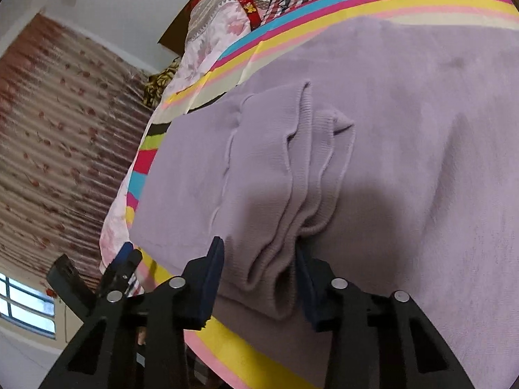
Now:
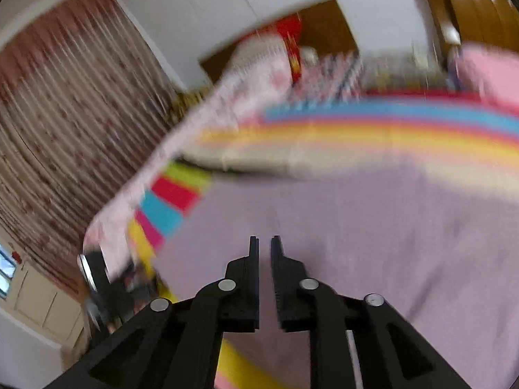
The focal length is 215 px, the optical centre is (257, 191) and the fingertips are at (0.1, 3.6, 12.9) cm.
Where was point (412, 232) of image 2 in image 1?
[398, 90]
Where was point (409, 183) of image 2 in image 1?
[374, 38]
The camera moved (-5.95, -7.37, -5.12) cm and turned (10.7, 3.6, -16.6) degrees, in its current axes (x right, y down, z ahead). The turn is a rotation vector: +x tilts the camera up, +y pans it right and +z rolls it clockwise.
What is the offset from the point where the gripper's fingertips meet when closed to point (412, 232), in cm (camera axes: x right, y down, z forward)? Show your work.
Match in image 1: (398, 90)
Lens distortion: too large to triangulate
Estimated depth ≈ 18.9 cm
Right of the camera ≈ 17.3 cm
Down from the camera ≈ 4.6 cm
Offset = (right, down, depth) − fingertips = (17.3, 4.6, 18.9) − (0.1, 3.6, 12.9) = (17.2, 1.0, 6.0) cm
Would the fingertips close on that exact spot? no
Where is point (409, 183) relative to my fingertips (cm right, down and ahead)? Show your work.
Match in image 1: (374, 38)
Lens distortion: too large to triangulate
Estimated depth ≈ 22.5 cm
Right of the camera ≈ 19.7 cm
Down from the camera ≈ -1.0 cm
Offset = (right, down, depth) − fingertips = (19.7, -1.0, 22.5) − (0.1, 3.6, 12.9) = (19.6, -4.6, 9.6) cm
Would the fingertips close on that exact spot? no
